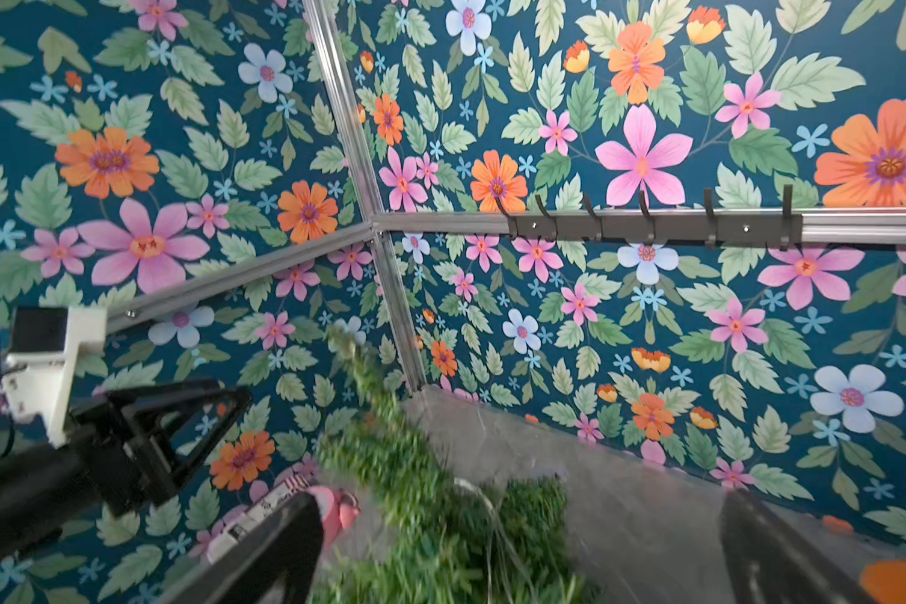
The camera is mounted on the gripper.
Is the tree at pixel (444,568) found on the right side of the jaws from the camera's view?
nope
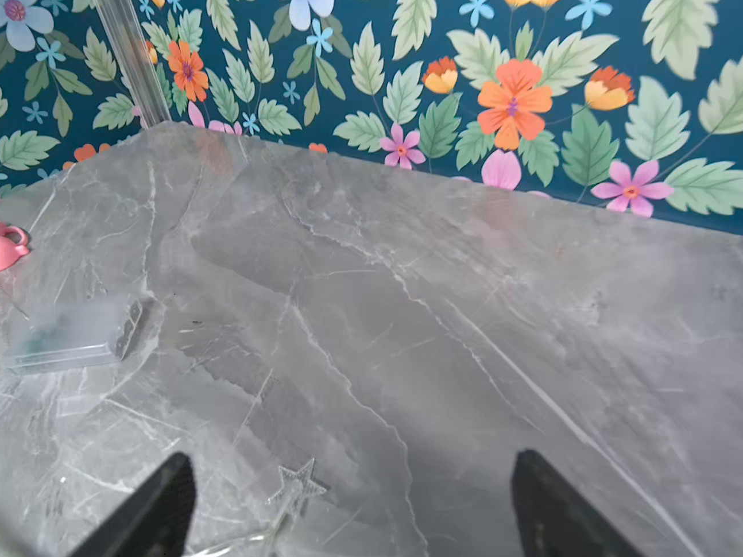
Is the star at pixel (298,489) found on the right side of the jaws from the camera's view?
nope
